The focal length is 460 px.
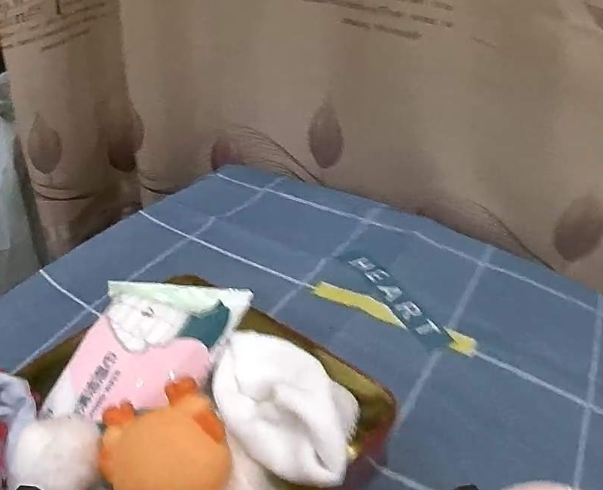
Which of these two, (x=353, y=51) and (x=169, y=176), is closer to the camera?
(x=353, y=51)

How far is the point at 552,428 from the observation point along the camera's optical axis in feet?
0.861

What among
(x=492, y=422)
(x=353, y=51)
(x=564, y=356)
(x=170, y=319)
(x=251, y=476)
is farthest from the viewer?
(x=353, y=51)

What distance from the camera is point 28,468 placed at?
5.91 inches

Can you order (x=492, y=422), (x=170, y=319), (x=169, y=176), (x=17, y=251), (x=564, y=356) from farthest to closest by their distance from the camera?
(x=17, y=251) → (x=169, y=176) → (x=564, y=356) → (x=492, y=422) → (x=170, y=319)

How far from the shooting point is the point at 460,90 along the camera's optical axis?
0.401 m

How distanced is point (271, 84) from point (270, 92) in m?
0.011

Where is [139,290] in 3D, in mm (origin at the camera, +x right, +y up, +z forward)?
(-90, -24, 247)

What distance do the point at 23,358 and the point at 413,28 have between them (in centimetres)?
43.3

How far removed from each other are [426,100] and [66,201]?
51.3 cm

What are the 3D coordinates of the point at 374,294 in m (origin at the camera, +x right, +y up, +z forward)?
(0.060, -0.040, 0.375)

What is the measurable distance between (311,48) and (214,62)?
13.5cm

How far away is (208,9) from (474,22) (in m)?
0.295

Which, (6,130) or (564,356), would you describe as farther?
(6,130)

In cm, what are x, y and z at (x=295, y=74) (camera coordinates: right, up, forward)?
(-0.2, 19.2, 49.3)

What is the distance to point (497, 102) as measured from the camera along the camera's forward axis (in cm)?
38.9

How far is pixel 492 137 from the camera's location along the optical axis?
40.9 centimetres

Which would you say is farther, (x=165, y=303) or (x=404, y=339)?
(x=404, y=339)

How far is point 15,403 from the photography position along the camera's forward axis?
0.617 ft

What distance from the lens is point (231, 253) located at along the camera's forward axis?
41.8 centimetres

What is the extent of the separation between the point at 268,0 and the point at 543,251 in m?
0.384

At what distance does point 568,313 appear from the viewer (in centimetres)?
36.5

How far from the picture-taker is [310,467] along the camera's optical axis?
0.564 ft
